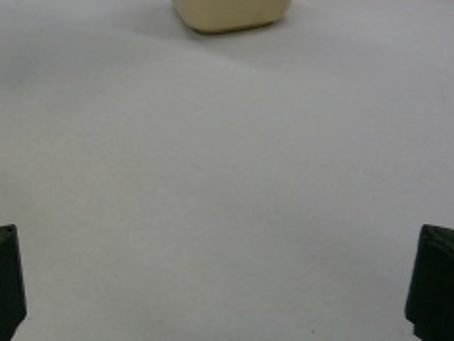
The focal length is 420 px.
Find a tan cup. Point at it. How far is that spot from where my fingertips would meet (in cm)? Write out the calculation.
Where the fingertips would meet: pixel (210, 236), depth ≈ 11.2 cm
Tan cup: pixel (219, 6), depth ≈ 28.3 cm
Ahead = object depth − fingertip depth = 28.3 − 11.2 = 17.1 cm
Right of the fingertips ≈ 2.0 cm
Down from the fingertips ≈ -14.7 cm
Total distance = √(ahead² + right² + down²) = √(17.1² + 2.0² + (-14.7)²) = 22.6 cm
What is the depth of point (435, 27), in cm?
29.5
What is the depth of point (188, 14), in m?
0.29
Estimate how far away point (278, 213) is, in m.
0.18
